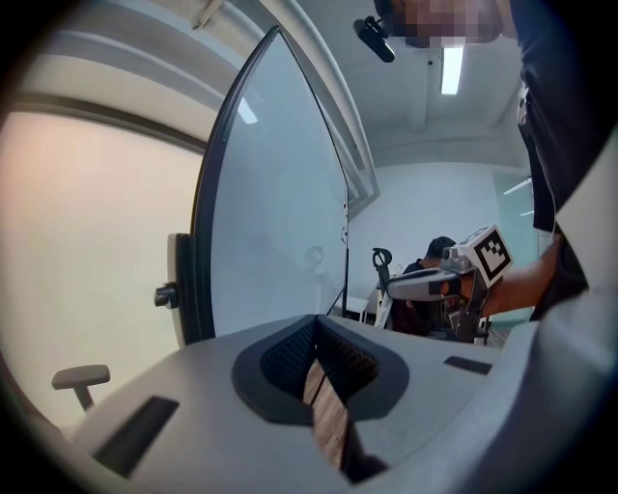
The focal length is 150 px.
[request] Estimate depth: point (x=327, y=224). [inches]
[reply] 24.5 in.
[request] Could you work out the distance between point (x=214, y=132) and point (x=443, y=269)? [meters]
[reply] 0.376 m.
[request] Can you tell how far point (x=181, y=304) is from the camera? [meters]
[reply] 0.108 m.
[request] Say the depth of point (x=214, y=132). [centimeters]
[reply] 13.4 cm.
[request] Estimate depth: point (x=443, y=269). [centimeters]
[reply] 18.2 cm.
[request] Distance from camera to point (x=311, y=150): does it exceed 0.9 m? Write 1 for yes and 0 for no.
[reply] 0
